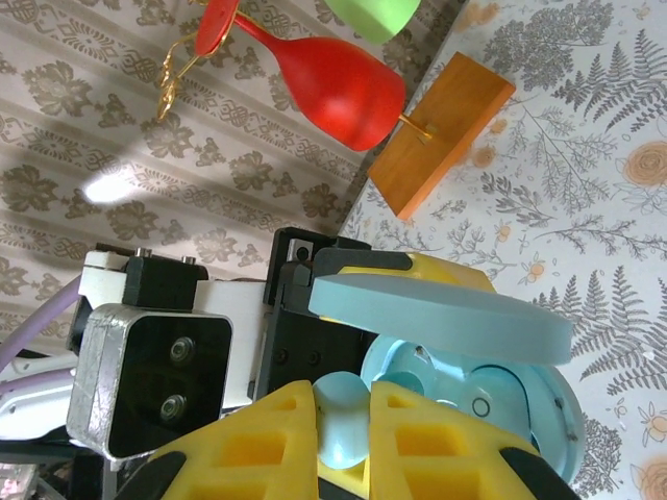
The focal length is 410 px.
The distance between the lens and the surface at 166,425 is 12.4cm.
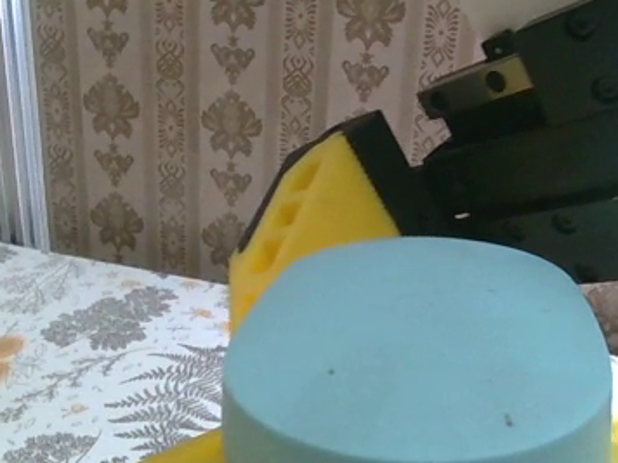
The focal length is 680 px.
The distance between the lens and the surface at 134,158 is 79.0cm.
